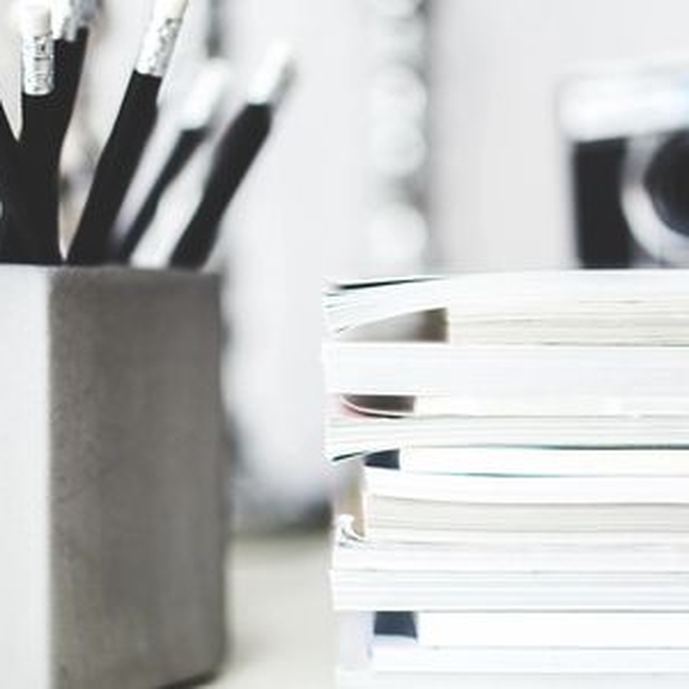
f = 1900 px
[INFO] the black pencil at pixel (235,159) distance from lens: 472 millimeters
